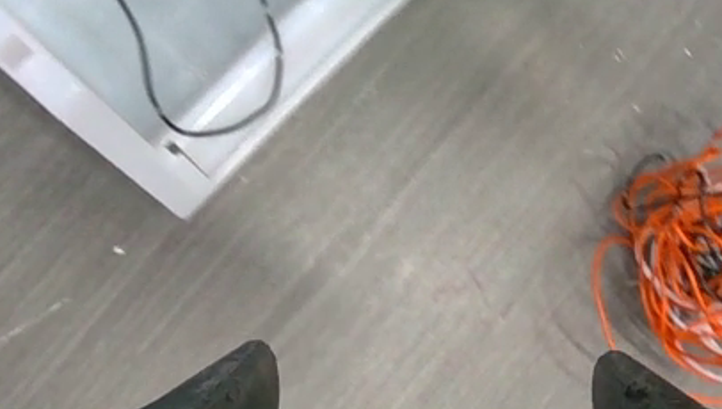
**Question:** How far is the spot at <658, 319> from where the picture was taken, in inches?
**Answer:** 11.6 in.

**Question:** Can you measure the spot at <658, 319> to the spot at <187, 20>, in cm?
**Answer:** 20.9 cm.

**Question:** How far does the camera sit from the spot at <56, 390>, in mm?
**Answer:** 272 mm.

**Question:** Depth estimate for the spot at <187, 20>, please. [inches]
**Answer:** 11.0 in.

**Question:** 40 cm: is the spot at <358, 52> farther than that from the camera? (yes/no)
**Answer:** No.

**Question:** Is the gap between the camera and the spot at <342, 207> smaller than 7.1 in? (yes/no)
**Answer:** No.

